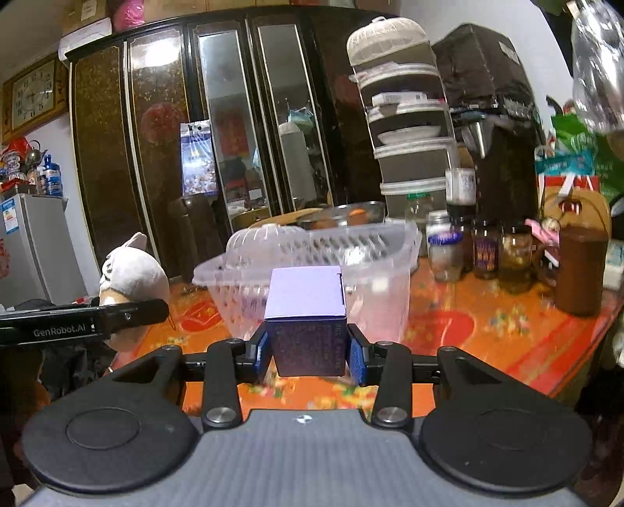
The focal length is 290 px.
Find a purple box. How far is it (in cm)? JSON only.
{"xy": [306, 312], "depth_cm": 11.7}
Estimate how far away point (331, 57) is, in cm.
126.5
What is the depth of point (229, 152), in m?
1.240
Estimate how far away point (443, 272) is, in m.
0.478
